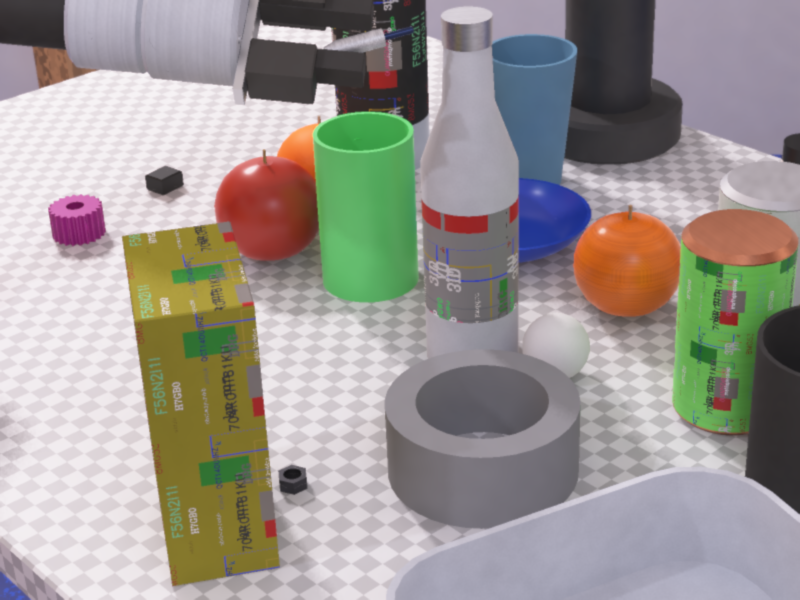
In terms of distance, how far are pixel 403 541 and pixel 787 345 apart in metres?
0.24

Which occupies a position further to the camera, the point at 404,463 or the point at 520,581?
the point at 404,463

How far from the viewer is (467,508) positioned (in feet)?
2.81

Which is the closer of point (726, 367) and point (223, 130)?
point (726, 367)

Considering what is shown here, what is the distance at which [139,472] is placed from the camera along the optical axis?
92.1cm

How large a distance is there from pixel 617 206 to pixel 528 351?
264mm

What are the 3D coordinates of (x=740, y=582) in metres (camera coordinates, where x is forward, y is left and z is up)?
(0.811, -0.177, -0.147)

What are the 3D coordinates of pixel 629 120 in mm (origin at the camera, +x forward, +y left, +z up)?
(1257, -185, 145)

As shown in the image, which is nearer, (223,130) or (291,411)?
(291,411)

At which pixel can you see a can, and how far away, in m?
(727, 312), 0.887 m

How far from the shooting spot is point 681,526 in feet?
2.68

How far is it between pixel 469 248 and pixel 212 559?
254mm

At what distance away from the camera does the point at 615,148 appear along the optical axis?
125.6 cm

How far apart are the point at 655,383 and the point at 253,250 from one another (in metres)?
0.31

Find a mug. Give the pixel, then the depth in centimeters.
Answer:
(366, 206), 105.0 centimeters

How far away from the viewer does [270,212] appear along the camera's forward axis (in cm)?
110.0

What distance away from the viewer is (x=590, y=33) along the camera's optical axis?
4.072 feet

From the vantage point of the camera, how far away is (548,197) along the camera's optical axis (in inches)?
46.47

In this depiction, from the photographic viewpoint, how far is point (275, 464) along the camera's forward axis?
923mm
